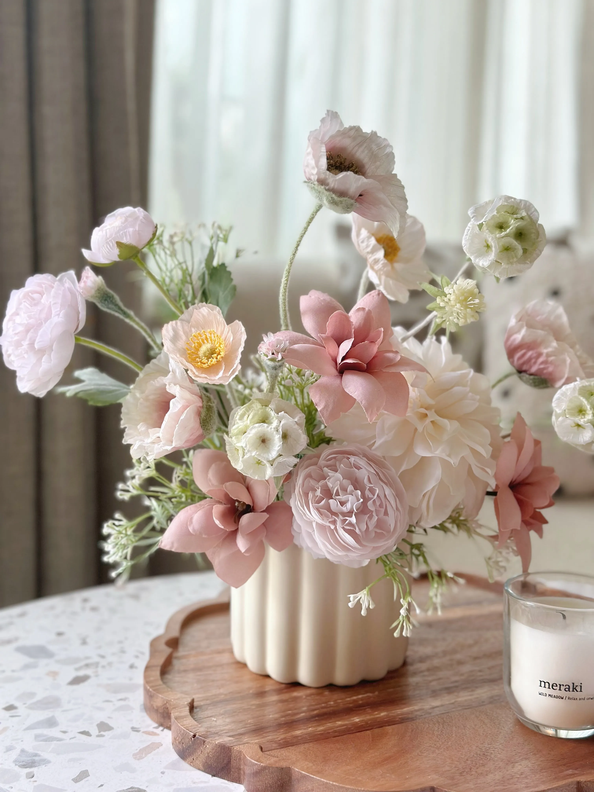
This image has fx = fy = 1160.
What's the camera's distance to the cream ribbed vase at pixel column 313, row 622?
83.5 centimetres
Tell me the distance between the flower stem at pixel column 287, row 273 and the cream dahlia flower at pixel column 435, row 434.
14.2 centimetres
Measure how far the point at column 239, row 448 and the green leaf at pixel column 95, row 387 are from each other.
16.8 centimetres
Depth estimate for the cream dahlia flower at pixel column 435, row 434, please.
75.8 centimetres
